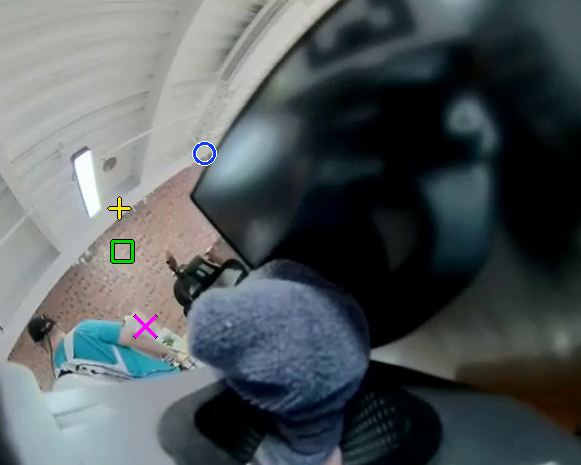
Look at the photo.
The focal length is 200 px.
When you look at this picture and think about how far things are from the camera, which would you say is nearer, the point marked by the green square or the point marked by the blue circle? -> the point marked by the green square
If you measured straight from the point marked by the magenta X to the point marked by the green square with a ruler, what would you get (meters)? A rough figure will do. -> roughly 1.2m
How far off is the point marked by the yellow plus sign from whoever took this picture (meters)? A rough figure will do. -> roughly 2.6m
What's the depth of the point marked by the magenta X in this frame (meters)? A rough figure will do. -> roughly 2.1m
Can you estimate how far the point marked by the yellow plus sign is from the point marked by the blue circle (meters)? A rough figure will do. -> roughly 2.0m
